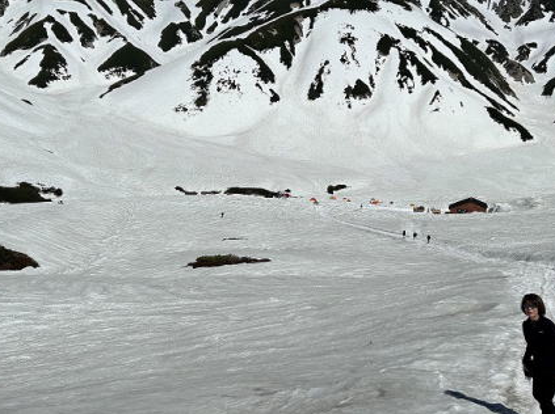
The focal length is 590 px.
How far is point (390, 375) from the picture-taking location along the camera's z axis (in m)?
10.4

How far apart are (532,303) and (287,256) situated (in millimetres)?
30126

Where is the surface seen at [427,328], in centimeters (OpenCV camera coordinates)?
(364, 295, 1438)

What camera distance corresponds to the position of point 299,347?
47.4ft

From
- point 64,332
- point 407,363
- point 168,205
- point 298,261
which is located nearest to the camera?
point 407,363

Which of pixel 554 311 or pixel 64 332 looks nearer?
pixel 554 311

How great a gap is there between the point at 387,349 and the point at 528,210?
173 feet

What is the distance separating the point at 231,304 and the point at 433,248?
73.2 feet

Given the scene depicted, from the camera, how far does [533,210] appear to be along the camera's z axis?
5813cm

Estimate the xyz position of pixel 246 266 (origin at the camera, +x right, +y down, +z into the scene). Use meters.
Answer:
(-1.79, 3.39, 33.56)

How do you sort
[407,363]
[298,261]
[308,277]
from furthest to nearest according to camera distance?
1. [298,261]
2. [308,277]
3. [407,363]

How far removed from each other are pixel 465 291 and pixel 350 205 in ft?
194

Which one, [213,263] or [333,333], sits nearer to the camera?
[333,333]

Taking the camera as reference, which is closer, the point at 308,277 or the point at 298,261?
the point at 308,277

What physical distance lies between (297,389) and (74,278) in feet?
77.4

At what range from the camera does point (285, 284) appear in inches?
1069

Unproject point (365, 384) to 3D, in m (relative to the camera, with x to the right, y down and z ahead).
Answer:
(1.49, 3.00, 10.04)

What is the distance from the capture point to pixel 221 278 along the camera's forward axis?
30.3m

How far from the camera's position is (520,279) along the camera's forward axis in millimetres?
21437

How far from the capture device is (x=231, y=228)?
55053mm

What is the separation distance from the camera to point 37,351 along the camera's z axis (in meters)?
17.3

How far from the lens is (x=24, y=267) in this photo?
36.0 meters

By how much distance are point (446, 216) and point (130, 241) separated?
32835mm
